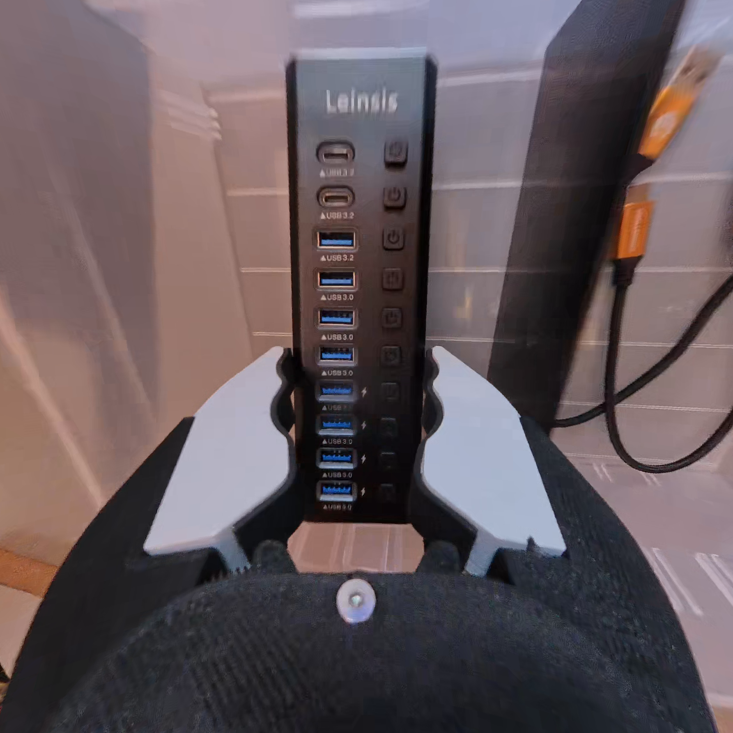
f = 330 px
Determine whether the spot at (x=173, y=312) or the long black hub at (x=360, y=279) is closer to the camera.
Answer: The long black hub at (x=360, y=279).
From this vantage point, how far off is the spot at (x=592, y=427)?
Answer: 18.4 centimeters.
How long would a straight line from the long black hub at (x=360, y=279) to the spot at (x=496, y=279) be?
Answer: 7.5 centimeters.
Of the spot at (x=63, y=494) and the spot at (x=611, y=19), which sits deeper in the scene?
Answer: The spot at (x=63, y=494).
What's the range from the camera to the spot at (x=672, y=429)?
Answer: 18.1 centimeters.
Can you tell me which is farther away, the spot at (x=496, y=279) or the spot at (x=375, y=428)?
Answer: The spot at (x=496, y=279).
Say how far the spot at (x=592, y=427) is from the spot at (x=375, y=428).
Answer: 13.3 centimeters.
